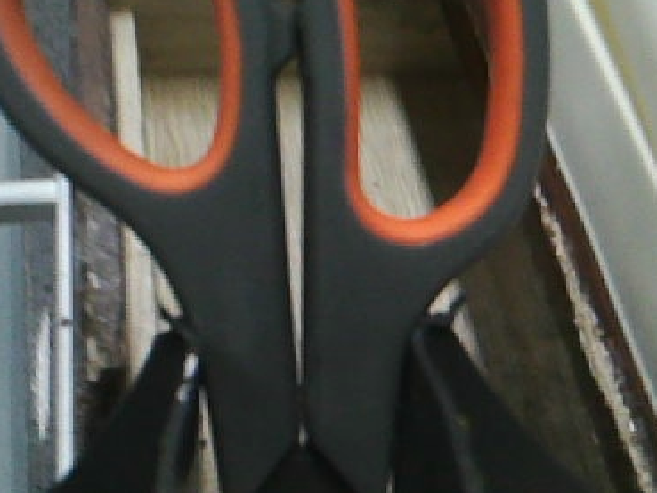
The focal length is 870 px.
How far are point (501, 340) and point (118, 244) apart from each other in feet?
0.436

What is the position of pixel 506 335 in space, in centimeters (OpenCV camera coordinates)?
(5.7, 2.8, 29.3)

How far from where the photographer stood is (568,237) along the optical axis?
20.5 cm

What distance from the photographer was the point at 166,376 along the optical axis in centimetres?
9.9

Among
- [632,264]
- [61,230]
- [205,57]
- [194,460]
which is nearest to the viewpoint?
[194,460]

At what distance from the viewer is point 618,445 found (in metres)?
0.187

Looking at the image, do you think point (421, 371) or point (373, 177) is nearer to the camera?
point (421, 371)

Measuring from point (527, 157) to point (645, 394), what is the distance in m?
0.100

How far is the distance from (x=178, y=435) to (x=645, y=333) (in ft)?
0.420

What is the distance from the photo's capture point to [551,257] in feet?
0.680

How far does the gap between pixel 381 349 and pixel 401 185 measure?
8.53 inches

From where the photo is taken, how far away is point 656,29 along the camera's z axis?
0.614 feet

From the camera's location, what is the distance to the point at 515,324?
29.2 cm

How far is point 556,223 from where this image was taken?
208mm

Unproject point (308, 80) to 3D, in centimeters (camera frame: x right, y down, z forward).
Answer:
(-0.2, -1.9, 9.9)

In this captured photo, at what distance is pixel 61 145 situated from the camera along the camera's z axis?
0.322 ft

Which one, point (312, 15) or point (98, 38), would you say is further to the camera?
point (98, 38)

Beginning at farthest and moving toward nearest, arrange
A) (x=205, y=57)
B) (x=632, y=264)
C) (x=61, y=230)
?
1. (x=205, y=57)
2. (x=61, y=230)
3. (x=632, y=264)

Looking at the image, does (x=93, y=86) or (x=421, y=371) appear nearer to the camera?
(x=421, y=371)

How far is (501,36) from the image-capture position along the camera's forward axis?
0.341ft

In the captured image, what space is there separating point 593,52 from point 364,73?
14.5 cm

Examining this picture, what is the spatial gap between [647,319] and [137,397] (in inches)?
4.89

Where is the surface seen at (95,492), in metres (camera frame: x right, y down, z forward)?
(-0.020, 0.021, 0.079)
